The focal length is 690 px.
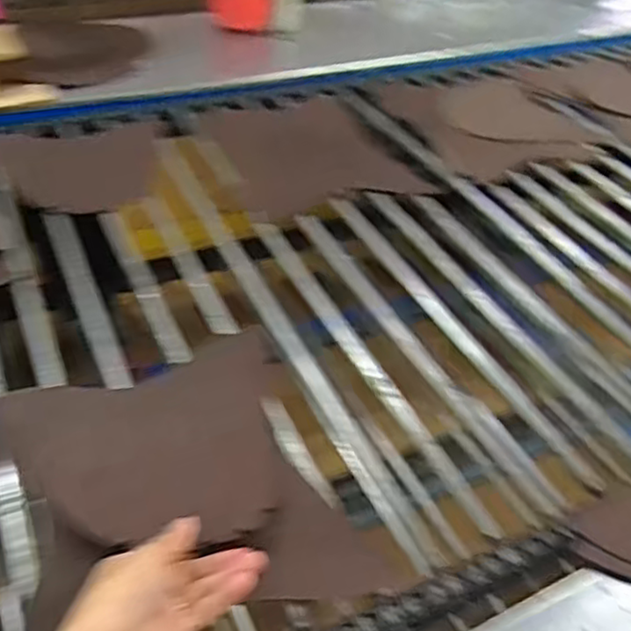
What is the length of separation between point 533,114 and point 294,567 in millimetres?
906

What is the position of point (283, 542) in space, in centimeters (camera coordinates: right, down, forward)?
(-2.5, 17.7, 54.0)

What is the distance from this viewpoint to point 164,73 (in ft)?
4.175

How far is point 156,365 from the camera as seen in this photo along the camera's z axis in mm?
669

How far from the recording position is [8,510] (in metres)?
0.541

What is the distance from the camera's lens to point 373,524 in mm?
557

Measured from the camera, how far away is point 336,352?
706mm

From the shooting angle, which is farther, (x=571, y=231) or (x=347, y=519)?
(x=571, y=231)

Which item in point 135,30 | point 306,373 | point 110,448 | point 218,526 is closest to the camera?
point 218,526

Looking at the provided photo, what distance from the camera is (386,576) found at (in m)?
0.528

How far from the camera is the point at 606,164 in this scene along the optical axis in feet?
3.477

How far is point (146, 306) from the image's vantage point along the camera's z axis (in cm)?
72.1

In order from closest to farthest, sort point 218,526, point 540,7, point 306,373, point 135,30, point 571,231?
1. point 218,526
2. point 306,373
3. point 571,231
4. point 135,30
5. point 540,7

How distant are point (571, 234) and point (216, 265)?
18.55 inches

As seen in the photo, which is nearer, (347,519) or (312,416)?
(347,519)

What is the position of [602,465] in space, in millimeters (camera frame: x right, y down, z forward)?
(256, 133, 623)

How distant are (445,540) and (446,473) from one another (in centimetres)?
7.1

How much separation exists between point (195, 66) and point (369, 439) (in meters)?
0.925

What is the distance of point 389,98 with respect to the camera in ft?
3.853

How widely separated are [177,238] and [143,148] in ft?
0.731

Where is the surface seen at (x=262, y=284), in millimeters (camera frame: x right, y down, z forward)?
(-60, -35, 775)

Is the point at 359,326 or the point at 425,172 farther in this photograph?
the point at 425,172

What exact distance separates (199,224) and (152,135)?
232 millimetres
